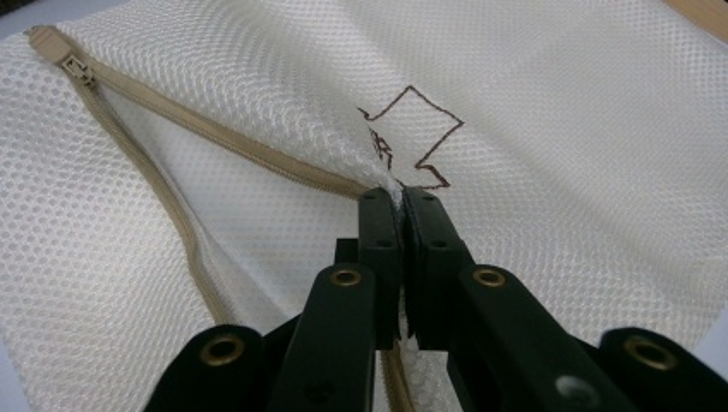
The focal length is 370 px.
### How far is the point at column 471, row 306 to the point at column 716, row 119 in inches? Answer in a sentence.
I get 10 inches.

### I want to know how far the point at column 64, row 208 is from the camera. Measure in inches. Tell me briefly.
Around 6 inches.

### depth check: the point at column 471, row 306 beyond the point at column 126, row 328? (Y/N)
N

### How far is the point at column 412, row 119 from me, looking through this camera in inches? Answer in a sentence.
That's 8 inches.

